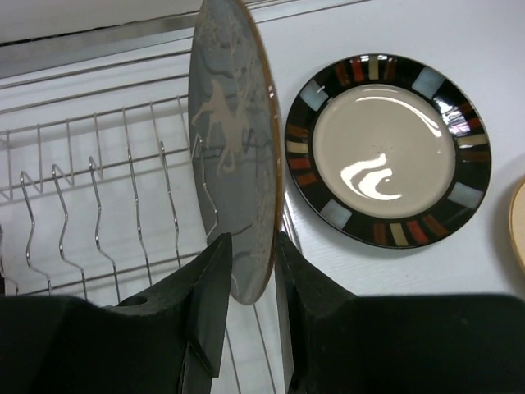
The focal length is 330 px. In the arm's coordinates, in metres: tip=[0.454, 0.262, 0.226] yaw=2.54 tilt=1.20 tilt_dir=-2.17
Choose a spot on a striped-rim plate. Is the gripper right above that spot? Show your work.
Striped-rim plate: at (381, 148)
Going straight down, the gripper lands at: (261, 279)
Offset right in the picture ≈ 0.136 m
Offset up in the picture ≈ 0.139 m
Picture right, in the arm's axes = (cos(yaw), sin(yaw)) = (cos(2.54), sin(2.54)) = (-0.824, 0.566)
Picture up, in the arm's axes = (-sin(yaw), cos(yaw)) = (-0.566, -0.824)
Move = offset right × picture right + offset up × picture up = 0.136 × (-0.824, 0.566) + 0.139 × (-0.566, -0.824) = (-0.191, -0.038) m
Goal = tip + move = (0.454, 0.262) + (-0.191, -0.038) = (0.263, 0.224) m
Distance to move = √((-0.191)² + (-0.038)²) = 0.195 m
Lined up (within 0.02 m)? 0.195 ≥ 0.02, so no
